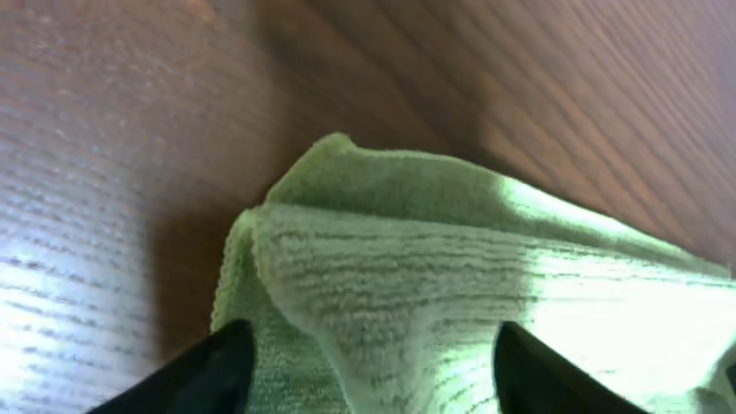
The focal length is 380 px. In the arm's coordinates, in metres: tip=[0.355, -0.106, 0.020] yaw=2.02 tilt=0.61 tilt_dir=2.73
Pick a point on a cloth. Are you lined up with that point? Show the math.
Cloth: pixel (399, 248)
Going straight down, the gripper lands at: (352, 327)
Offset right in the picture ~ 0.018 m
Offset up in the picture ~ 0.020 m
Picture right, in the arm's axes = (cos(yaw), sin(yaw)) = (cos(2.02), sin(2.02)) = (-0.434, 0.901)
Picture up, in the arm's axes = (-sin(yaw), cos(yaw)) = (-0.901, -0.434)
Move = offset right * picture right + offset up * picture up = 0.018 * (-0.434, 0.901) + 0.020 * (-0.901, -0.434) = (-0.026, 0.008) m
Target = tip + move = (0.355, -0.106) + (-0.026, 0.008) = (0.329, -0.098) m
Length of the move = sqrt((-0.026)**2 + 0.008**2) = 0.027 m
Lined up (within 0.02 m)? 0.027 >= 0.02, so no
